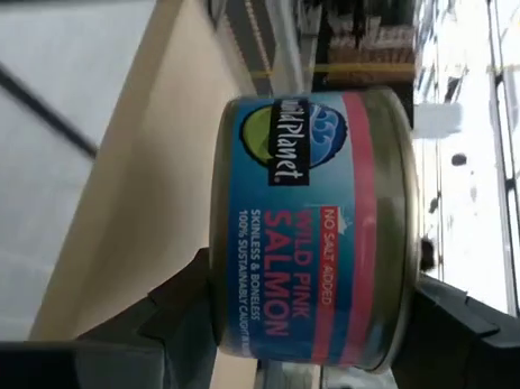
Input: The salmon can width? Roughly is fine.
Output: 44 mm.
Input: Could you estimate how far the salmon can is from the camera? Roughly is fine.
Output: 77 mm.
Input: how long the salmon can is? Roughly is fine.
Output: 68 mm.
